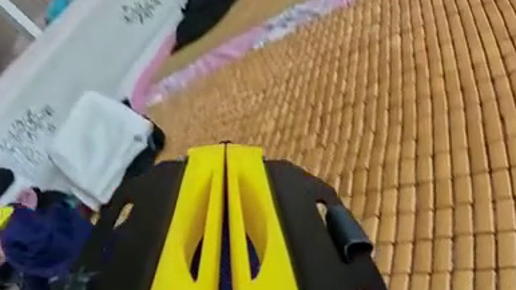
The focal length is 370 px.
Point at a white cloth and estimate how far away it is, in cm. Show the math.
Location: (100, 135)
Edges: (70, 183), (125, 104)
Size in the image = √((125 - 70)² + (183 - 104)²) = 96 px
True size ≈ 26.9 cm
Depth = focal length × true size / size in the image = 370 × 26.9 / 96 = 103.7 cm
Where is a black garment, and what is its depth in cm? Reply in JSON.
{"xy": [203, 11], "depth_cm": 167.1}
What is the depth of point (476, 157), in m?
0.374
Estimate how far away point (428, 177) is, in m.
0.407
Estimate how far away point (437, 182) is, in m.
0.393
